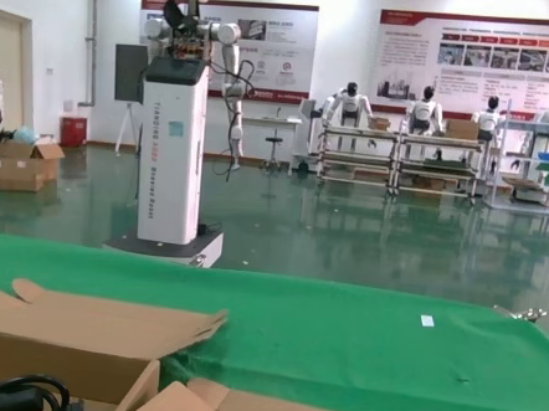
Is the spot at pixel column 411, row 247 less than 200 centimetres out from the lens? no
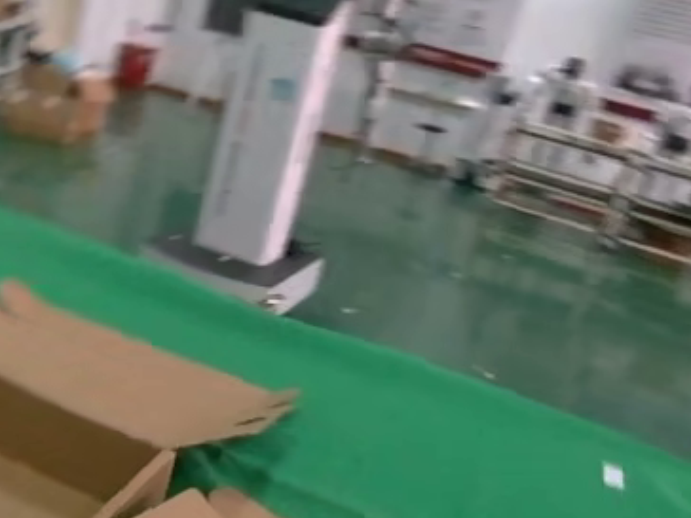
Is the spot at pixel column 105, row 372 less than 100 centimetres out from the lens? yes
